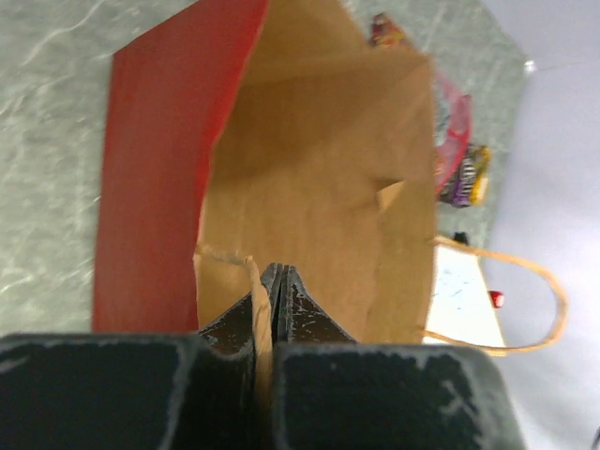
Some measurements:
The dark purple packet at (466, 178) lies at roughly 66 centimetres from the camera.
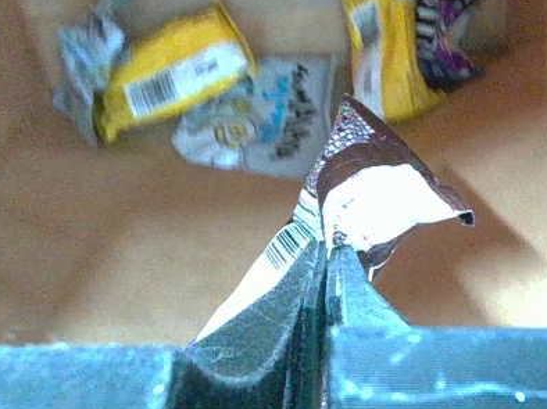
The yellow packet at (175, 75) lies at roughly 35 centimetres from the camera.
